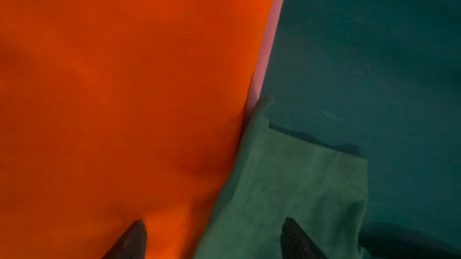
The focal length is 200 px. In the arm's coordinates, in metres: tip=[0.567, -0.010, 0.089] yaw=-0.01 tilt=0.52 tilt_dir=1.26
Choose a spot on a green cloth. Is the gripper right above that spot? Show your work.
Green cloth: at (293, 179)
Spot straight below the gripper: (206, 206)
Offset right in the picture: about 0.086 m
Offset up in the picture: about -0.007 m (measured parallel to the ground, though from here the point appears above the landing spot)
Picture right, in the arm's axes = (cos(yaw), sin(yaw)) = (cos(-0.01), sin(-0.01)) = (1.000, -0.010)
Picture up, in the arm's axes = (-sin(yaw), cos(yaw)) = (0.010, 1.000)
Move = offset right * picture right + offset up * picture up = 0.086 * (1.000, -0.010) + (-0.007) * (0.010, 1.000) = (0.086, -0.008) m
New position = tip + move = (0.567, -0.010) + (0.086, -0.008) = (0.653, -0.018) m
Distance to move = sqrt(0.086^2 + (-0.008)^2) = 0.086 m
Lined up (within 0.02 m)? 0.086 >= 0.02, so no
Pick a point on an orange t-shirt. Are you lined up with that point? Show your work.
Orange t-shirt: at (96, 19)
Spot straight below the gripper: (206, 206)
Offset right in the picture: about -0.052 m
Offset up in the picture: about 0.088 m
Picture right, in the arm's axes = (cos(yaw), sin(yaw)) = (cos(-0.01), sin(-0.01)) = (1.000, -0.010)
Picture up, in the arm's axes = (-sin(yaw), cos(yaw)) = (0.010, 1.000)
Move = offset right * picture right + offset up * picture up = -0.052 * (1.000, -0.010) + 0.088 * (0.010, 1.000) = (-0.051, 0.089) m
New position = tip + move = (0.567, -0.010) + (-0.051, 0.089) = (0.516, 0.079) m
Distance to move = sqrt((-0.051)^2 + 0.089^2) = 0.103 m
Lined up (within 0.02 m)? 0.103 >= 0.02, so no
